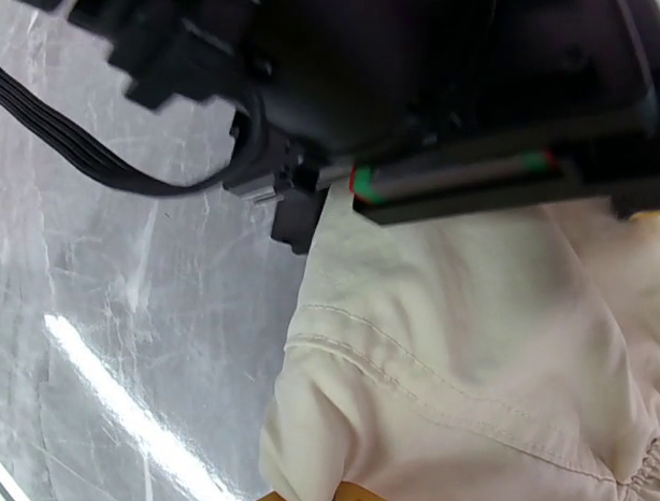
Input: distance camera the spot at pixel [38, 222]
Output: 173mm.
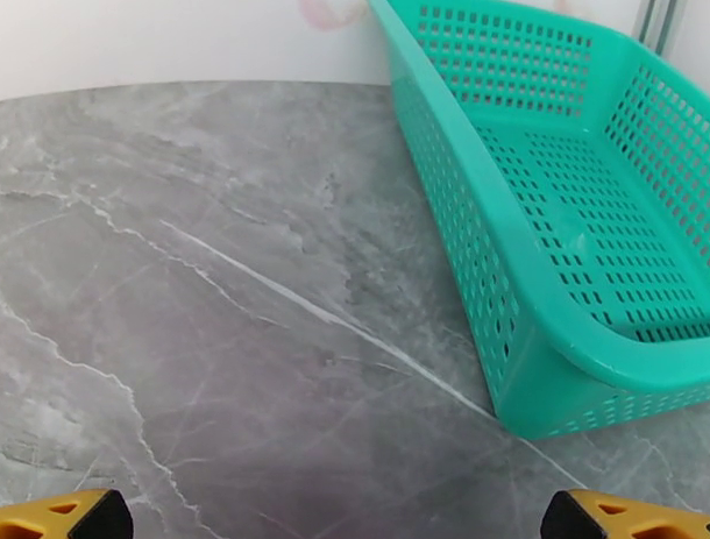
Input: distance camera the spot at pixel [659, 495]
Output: 175mm.
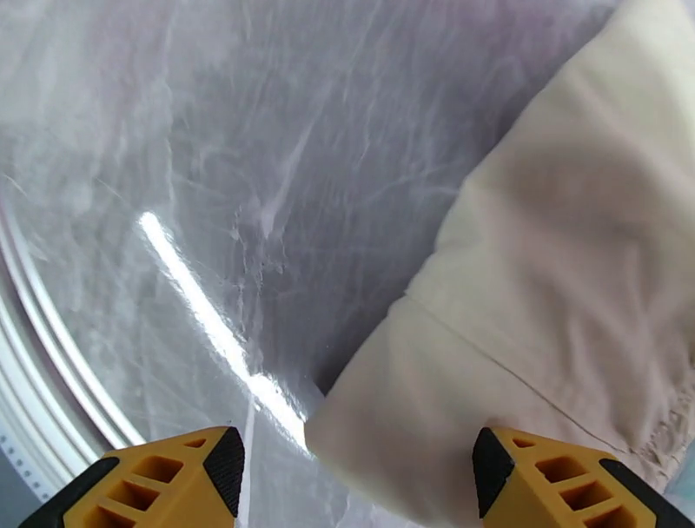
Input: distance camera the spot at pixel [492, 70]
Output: 131mm.
